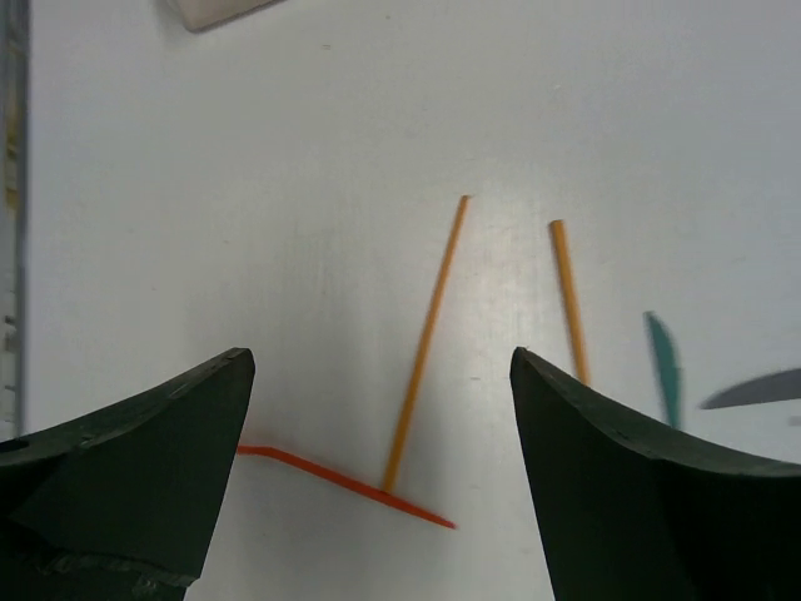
How far must the fingertips go to be at the orange stick @ column 404, row 420 (mm)?

approx. 160 mm

